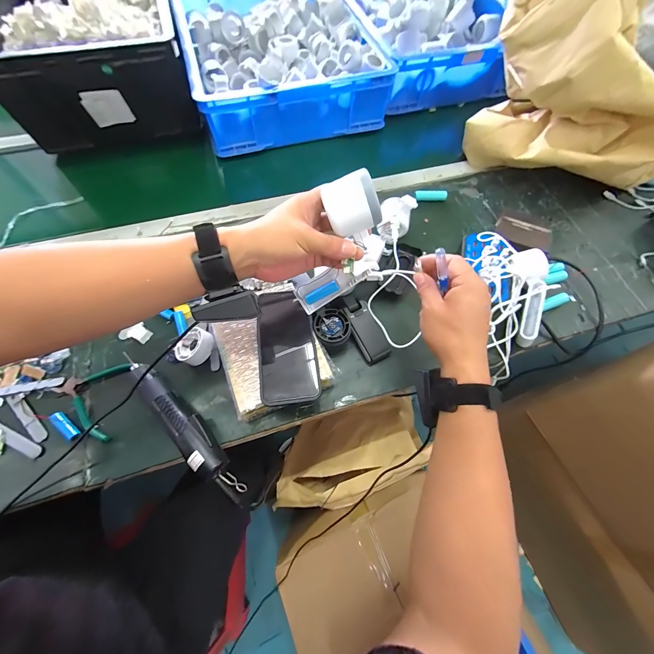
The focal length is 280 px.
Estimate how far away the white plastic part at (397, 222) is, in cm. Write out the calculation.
Edges: (406, 194), (386, 244)
Actual size across the view ≈ 9.9 cm
Apparent size = √((406 - 386)² + (244 - 194)²) = 54 px
Depth = focal length · actual size / apparent size = 280 · 9.9 / 54 = 51.3 cm
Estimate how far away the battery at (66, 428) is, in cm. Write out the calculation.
Edges: (52, 413), (76, 439)
Actual size across the view ≈ 4.7 cm
Apparent size = √((76 - 52)² + (439 - 413)²) = 35 px
Depth = focal length · actual size / apparent size = 280 · 4.7 / 35 = 37.6 cm
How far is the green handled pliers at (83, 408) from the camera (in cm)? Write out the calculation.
Edges: (125, 363), (102, 442)
Actual size across the view ≈ 11.7 cm
Apparent size = √((125 - 102)² + (442 - 363)²) = 82 px
Depth = focal length · actual size / apparent size = 280 · 11.7 / 82 = 40.0 cm
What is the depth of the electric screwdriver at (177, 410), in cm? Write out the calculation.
Edges: (128, 357), (210, 477)
Actual size across the view ≈ 20.1 cm
Apparent size = √((210 - 128)² + (477 - 357)²) = 145 px
Depth = focal length · actual size / apparent size = 280 · 20.1 / 145 = 38.8 cm
